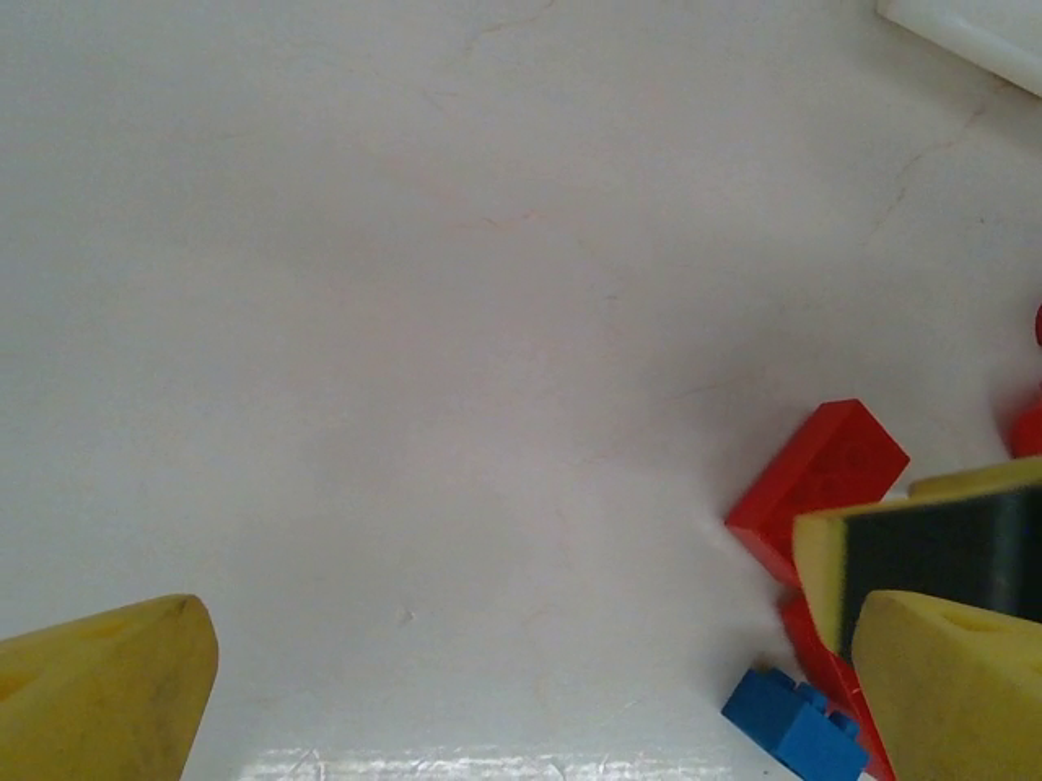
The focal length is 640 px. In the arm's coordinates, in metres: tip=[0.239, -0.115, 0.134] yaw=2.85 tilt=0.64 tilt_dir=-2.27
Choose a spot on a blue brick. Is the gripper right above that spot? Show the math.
Blue brick: pixel (775, 711)
Where the gripper would land: (428, 544)
Error right in the picture ≈ 0.111 m
Error up in the picture ≈ -0.056 m
Picture right, in the arm's axes = (cos(yaw), sin(yaw)) = (cos(2.85), sin(2.85)) = (-0.958, 0.287)
Picture up, in the arm's axes = (-sin(yaw), cos(yaw)) = (-0.287, -0.958)
Move = error right × picture right + error up × picture up = 0.111 × (-0.958, 0.287) + (-0.056) × (-0.287, -0.958) = (-0.090, 0.086) m
New position = tip + move = (0.239, -0.115) + (-0.090, 0.086) = (0.149, -0.029) m
Distance to move = √((-0.090)² + 0.086²) = 0.124 m
Lined up (within 0.02 m)? 0.124 ≥ 0.02, so no
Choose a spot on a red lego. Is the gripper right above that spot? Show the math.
Red lego: pixel (840, 462)
Where the gripper would land: (428, 544)
Error right in the picture ≈ 0.142 m
Error up in the picture ≈ 0.026 m
Picture right, in the arm's axes = (cos(yaw), sin(yaw)) = (cos(2.85), sin(2.85)) = (-0.958, 0.287)
Picture up, in the arm's axes = (-sin(yaw), cos(yaw)) = (-0.287, -0.958)
Move = error right × picture right + error up × picture up = 0.142 × (-0.958, 0.287) + 0.026 × (-0.287, -0.958) = (-0.143, 0.016) m
New position = tip + move = (0.239, -0.115) + (-0.143, 0.016) = (0.096, -0.099) m
Distance to move = √((-0.143)² + 0.016²) = 0.144 m
Lined up (within 0.02 m)? 0.144 ≥ 0.02, so no
